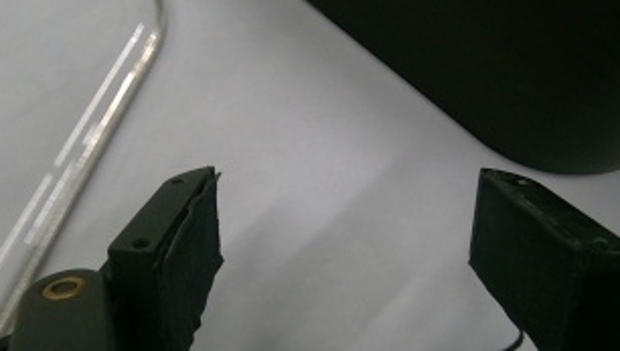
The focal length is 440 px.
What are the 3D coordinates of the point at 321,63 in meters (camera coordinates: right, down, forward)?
(0.004, -0.037, 0.146)

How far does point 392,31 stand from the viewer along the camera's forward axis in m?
0.132

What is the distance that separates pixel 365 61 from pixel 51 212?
106mm

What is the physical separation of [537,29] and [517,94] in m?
0.021

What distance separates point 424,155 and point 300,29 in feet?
0.197

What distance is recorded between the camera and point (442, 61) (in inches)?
4.93

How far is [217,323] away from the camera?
0.377 feet

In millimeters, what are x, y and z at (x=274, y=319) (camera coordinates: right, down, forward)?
(-9, 38, 116)

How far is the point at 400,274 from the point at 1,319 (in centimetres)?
10.6

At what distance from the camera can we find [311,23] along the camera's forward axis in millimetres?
152

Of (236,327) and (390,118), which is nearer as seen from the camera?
(236,327)

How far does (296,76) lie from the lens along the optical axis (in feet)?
0.470

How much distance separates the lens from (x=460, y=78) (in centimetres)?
12.4

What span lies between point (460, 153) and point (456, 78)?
24 mm

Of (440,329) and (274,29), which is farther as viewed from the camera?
(274,29)

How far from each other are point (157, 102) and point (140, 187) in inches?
1.12

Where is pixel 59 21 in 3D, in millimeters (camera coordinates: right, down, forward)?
(-85, -52, 147)

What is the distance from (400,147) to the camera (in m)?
0.136

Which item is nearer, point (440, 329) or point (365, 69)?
point (440, 329)

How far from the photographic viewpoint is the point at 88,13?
14.9 cm

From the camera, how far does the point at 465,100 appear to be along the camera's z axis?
0.425ft
